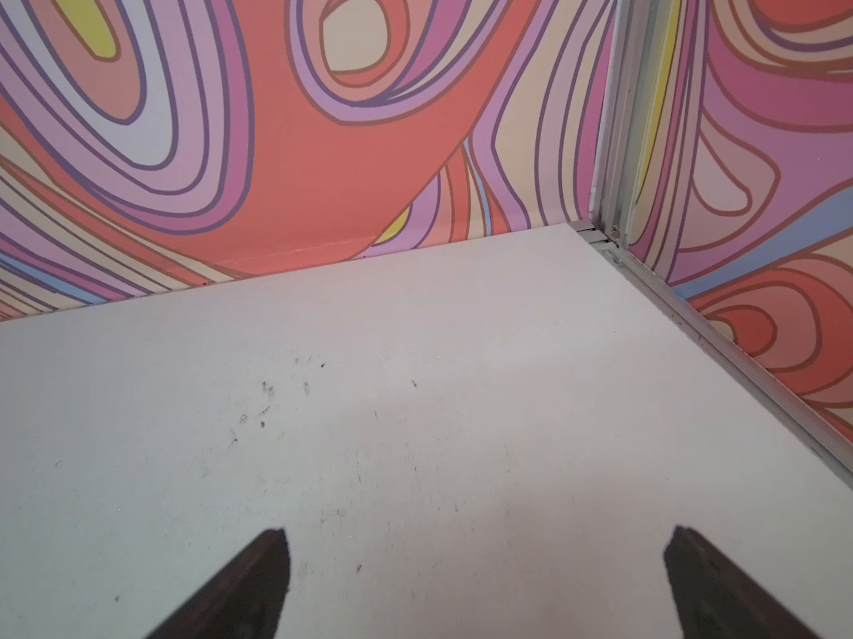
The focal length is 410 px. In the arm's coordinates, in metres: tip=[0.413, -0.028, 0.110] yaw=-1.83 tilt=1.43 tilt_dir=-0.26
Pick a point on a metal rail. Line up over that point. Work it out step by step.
Metal rail: pixel (800, 409)
Going straight down, the gripper lands: below the image
Error right in the image: about 0.232 m
Error up in the image: about 0.152 m
Image right, in the arm's axes = (cos(yaw), sin(yaw)) = (cos(-1.83), sin(-1.83)) = (-0.256, -0.967)
Image up, in the arm's axes = (-sin(yaw), cos(yaw)) = (0.967, -0.256)
Move = error right * image right + error up * image up = 0.232 * (-0.256, -0.967) + 0.152 * (0.967, -0.256) = (0.088, -0.263) m
Target = tip + move = (0.413, -0.028) + (0.088, -0.263) = (0.501, -0.291) m
Length of the move = sqrt(0.088^2 + (-0.263)^2) = 0.277 m
Already lined up (within 0.02 m)? 0.277 >= 0.02, so no
